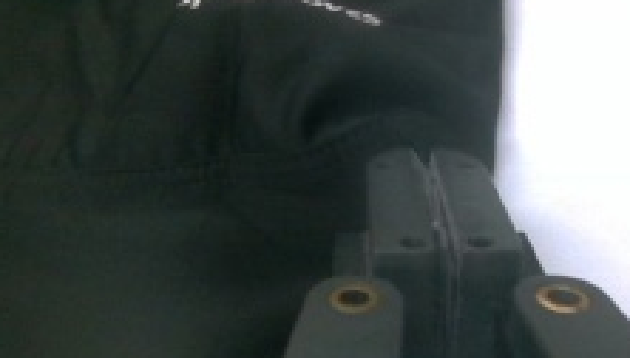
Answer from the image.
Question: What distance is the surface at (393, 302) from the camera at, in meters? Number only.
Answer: 0.068

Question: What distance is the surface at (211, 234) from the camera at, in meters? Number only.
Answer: 0.129

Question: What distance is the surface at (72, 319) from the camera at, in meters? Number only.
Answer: 0.128

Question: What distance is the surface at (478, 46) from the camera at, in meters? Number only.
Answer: 0.143

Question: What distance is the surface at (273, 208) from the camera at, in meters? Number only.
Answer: 0.129

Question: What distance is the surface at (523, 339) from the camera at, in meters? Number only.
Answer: 0.065

